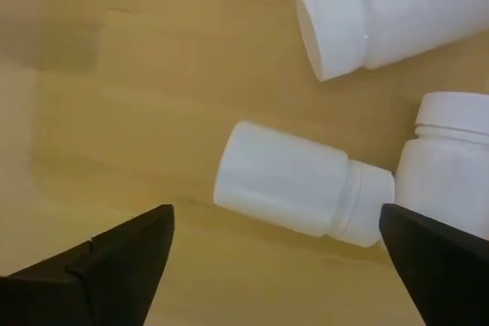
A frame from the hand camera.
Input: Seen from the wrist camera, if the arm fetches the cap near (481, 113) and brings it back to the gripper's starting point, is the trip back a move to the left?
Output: yes
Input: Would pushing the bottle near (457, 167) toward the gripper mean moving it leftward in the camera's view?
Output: yes
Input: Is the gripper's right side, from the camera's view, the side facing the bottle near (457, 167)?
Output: yes
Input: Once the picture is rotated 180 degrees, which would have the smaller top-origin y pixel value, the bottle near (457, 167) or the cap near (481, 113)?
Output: the bottle
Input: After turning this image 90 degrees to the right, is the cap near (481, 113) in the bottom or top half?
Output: bottom
